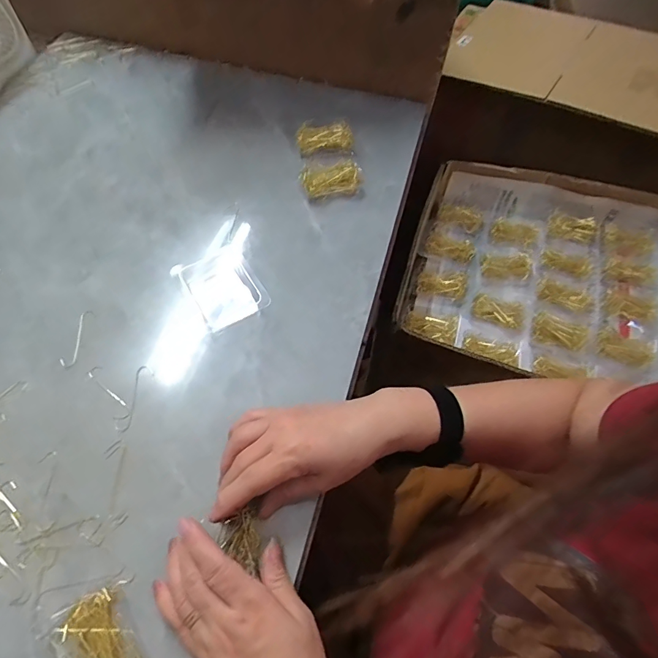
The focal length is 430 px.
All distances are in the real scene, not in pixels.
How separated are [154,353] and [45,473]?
0.434ft

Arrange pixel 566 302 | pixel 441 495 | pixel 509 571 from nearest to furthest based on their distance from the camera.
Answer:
pixel 509 571
pixel 441 495
pixel 566 302

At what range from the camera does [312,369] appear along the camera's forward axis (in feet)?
1.374

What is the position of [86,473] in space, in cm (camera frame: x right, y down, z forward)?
(-20.4, 12.2, 36.0)

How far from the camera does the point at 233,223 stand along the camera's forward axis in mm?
504

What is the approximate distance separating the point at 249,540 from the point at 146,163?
473 mm

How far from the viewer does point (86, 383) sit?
1.307ft

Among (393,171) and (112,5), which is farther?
(112,5)

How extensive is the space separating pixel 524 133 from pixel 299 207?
52.6cm

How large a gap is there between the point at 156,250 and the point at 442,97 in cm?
69.9

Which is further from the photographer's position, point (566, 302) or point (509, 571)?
point (566, 302)

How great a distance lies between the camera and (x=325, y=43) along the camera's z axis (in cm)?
66.1

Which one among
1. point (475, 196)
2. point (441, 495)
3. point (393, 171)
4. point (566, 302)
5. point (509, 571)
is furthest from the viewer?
point (475, 196)

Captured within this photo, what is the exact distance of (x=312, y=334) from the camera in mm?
441

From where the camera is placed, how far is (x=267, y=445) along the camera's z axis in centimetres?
32.6

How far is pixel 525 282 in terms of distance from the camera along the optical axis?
633 mm

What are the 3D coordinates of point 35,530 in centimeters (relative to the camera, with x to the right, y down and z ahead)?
(-23.3, 16.0, 33.9)

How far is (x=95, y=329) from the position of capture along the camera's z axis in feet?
1.396

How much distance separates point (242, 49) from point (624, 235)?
669 mm

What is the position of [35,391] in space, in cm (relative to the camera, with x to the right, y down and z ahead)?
(-27.0, 5.7, 39.3)

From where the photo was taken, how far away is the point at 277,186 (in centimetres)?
53.6

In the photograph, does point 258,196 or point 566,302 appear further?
point 566,302

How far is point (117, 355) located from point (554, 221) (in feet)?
2.190
